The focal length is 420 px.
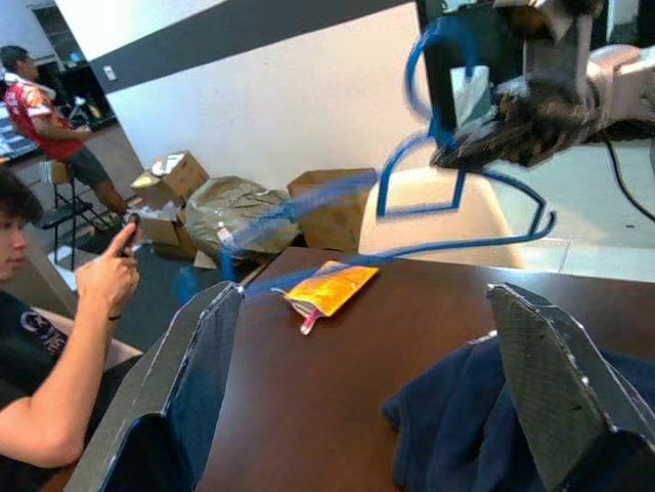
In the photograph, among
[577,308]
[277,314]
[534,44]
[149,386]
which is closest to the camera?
[149,386]

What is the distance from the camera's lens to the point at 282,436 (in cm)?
48.9

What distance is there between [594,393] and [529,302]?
27 mm

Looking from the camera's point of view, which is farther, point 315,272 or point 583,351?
point 315,272

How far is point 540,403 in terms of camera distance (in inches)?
3.29

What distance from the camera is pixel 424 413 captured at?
0.420 metres

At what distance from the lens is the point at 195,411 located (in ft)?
0.250

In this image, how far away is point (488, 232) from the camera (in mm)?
792

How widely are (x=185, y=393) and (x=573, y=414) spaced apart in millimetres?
68

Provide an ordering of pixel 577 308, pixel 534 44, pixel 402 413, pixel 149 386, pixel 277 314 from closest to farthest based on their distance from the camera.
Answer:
pixel 149 386, pixel 534 44, pixel 402 413, pixel 577 308, pixel 277 314

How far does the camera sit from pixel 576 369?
7.3 centimetres

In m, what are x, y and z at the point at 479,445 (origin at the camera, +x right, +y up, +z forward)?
(0.133, -0.180, 0.371)

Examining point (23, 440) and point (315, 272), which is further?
point (315, 272)

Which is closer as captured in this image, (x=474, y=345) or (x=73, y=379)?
(x=474, y=345)

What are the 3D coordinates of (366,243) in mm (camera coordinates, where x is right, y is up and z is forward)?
(78, 3, 899)

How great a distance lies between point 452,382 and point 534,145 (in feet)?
0.805

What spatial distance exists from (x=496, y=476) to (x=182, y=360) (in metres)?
0.356

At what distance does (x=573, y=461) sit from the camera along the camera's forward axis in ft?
0.235

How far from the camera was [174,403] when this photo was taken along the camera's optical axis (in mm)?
67

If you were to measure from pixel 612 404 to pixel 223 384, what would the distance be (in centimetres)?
7.6

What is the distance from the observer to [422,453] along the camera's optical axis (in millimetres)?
396

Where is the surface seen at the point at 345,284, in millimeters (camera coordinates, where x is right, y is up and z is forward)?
(24, -67, 701)

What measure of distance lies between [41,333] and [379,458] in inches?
30.37
